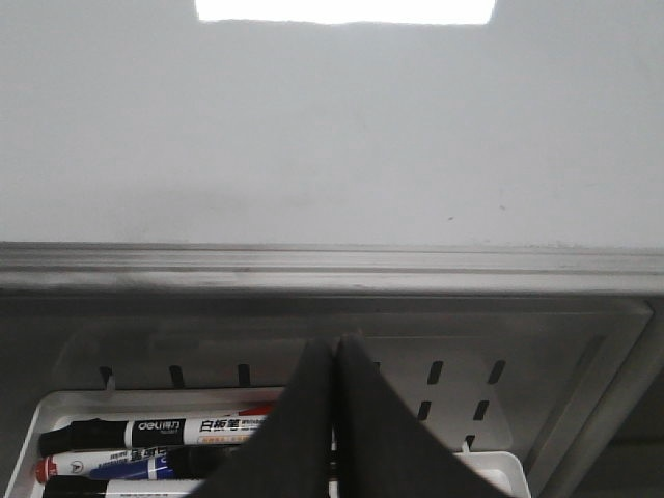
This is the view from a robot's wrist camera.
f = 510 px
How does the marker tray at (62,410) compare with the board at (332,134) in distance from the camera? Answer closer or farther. farther
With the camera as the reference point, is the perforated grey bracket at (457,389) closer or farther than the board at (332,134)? farther
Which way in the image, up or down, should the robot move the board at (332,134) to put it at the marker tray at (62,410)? down
